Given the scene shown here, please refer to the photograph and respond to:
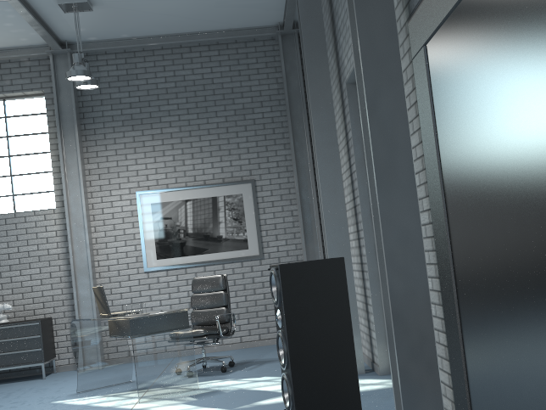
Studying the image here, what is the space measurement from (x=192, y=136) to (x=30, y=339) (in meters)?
3.10

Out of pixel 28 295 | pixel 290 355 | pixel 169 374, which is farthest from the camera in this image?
pixel 28 295

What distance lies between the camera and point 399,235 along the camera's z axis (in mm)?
3694

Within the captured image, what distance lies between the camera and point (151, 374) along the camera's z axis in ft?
21.2

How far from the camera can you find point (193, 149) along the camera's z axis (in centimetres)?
966

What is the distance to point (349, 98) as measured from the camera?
20.9ft

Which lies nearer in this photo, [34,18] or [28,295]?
[34,18]

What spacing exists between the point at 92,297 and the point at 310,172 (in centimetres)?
305

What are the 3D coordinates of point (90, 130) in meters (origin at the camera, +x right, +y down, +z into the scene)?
(-2.28, -0.93, 9.64)

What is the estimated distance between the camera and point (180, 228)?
9558 millimetres

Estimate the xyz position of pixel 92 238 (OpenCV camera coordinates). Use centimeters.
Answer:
(-223, 42, 954)

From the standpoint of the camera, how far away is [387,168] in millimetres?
3718

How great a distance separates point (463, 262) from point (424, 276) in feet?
8.98

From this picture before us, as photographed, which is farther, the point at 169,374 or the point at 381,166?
the point at 169,374

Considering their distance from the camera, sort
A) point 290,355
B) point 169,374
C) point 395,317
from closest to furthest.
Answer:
point 290,355 → point 395,317 → point 169,374

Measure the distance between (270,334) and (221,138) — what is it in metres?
2.57

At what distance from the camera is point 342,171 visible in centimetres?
719

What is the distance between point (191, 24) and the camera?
30.2 feet

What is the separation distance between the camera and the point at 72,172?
30.8ft

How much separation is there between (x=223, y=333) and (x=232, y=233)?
2072 millimetres

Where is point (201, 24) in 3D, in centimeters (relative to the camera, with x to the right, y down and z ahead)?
(-86, -219, 925)

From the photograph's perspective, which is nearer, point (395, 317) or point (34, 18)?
point (395, 317)

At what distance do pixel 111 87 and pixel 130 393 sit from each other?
426 centimetres
